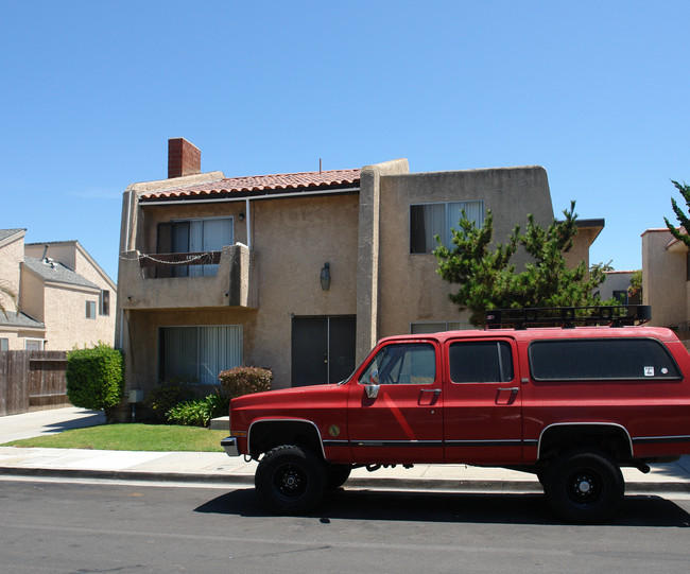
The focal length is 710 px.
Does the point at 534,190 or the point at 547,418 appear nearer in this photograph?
the point at 547,418

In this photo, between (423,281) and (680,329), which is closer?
(423,281)

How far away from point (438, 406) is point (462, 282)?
18.5 ft

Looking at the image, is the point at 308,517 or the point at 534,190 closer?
the point at 308,517

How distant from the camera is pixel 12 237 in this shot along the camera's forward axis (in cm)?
2961

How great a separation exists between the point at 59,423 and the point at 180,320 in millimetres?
3895

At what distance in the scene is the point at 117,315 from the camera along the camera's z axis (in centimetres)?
1703

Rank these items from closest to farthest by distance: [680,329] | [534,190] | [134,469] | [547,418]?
[547,418] < [134,469] < [534,190] < [680,329]

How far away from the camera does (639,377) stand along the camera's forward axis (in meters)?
7.51

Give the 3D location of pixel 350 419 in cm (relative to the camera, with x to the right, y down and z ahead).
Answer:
(6, 147, 789)

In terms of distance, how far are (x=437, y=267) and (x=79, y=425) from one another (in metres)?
9.13

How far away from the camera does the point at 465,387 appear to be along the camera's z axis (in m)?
7.74

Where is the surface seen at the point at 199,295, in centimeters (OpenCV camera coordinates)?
(-329, 19, 1599)

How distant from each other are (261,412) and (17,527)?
9.21 ft

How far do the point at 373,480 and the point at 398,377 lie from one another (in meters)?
2.39

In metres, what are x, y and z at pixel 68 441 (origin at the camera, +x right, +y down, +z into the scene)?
(-5.32, 2.98, 13.66)

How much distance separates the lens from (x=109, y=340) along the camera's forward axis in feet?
116

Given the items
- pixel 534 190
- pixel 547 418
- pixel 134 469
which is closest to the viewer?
pixel 547 418

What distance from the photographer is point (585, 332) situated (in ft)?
25.5

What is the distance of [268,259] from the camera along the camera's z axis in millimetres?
16578

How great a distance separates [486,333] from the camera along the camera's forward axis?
8000 mm

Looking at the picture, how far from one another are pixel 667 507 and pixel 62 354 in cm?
1874

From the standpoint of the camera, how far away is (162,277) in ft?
56.3
